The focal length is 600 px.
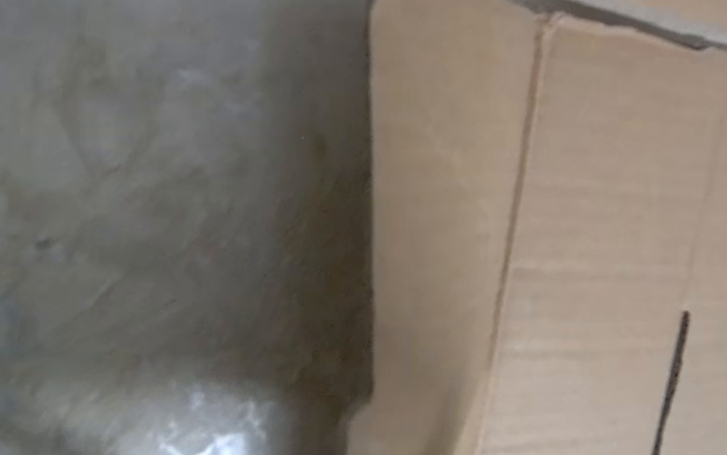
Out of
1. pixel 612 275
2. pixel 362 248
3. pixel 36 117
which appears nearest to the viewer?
pixel 36 117

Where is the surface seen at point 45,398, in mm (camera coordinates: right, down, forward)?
(-49, 25, 91)

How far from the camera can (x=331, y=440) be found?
113mm

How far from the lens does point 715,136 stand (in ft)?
0.439

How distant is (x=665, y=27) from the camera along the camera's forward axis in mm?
124

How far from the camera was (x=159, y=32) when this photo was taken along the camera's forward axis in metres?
0.088

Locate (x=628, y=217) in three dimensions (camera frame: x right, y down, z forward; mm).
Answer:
(57, -2, 128)

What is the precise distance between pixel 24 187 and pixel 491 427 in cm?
9.6

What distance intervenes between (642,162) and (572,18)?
0.110 feet

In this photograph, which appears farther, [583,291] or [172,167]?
[583,291]

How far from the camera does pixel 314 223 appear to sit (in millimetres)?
103

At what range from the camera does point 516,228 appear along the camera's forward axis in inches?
4.60

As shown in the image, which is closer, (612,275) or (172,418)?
(172,418)

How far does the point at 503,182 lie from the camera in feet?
0.368

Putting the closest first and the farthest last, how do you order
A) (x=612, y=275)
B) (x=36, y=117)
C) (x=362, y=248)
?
1. (x=36, y=117)
2. (x=362, y=248)
3. (x=612, y=275)

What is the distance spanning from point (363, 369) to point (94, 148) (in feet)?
0.193

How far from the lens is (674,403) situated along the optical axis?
14.7cm

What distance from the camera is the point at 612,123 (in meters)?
0.122

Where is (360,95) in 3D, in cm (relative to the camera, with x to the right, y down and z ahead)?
(-0.1, -2.1, 10.1)

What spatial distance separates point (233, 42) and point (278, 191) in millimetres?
23

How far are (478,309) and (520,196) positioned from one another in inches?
0.86

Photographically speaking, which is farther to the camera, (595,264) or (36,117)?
(595,264)
